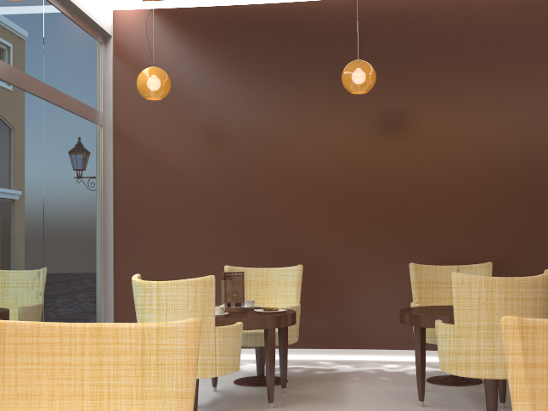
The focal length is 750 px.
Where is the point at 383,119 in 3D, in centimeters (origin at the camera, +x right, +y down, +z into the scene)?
(114, -90, 783)

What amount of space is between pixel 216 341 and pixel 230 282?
3.43 ft

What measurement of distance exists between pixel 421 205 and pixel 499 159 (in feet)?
2.94

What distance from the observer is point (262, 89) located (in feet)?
26.5

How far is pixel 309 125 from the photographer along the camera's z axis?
7.99 m

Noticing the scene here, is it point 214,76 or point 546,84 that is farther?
point 214,76

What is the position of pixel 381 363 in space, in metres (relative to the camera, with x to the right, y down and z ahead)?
(1.08, 1.57, 7.51)

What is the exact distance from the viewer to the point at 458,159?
760cm

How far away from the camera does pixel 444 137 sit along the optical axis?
765 cm

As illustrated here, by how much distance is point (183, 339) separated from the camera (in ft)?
6.88

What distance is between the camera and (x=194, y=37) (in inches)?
323

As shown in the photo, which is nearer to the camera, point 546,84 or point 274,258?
point 546,84

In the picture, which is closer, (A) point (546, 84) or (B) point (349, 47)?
(A) point (546, 84)

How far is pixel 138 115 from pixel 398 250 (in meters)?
3.15

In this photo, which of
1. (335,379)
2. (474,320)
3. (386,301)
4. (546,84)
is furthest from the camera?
(386,301)

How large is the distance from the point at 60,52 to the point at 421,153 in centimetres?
367

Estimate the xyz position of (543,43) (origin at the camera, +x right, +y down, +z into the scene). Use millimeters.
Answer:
(2635, -1584, 7310)

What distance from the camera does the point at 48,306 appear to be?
661 cm

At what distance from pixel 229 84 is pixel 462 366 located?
443 cm

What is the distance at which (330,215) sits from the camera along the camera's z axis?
26.0 ft

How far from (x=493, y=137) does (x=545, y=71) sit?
80cm

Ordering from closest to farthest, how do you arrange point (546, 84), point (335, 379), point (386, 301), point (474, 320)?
point (474, 320) → point (335, 379) → point (546, 84) → point (386, 301)

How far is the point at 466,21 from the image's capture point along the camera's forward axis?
25.0 feet
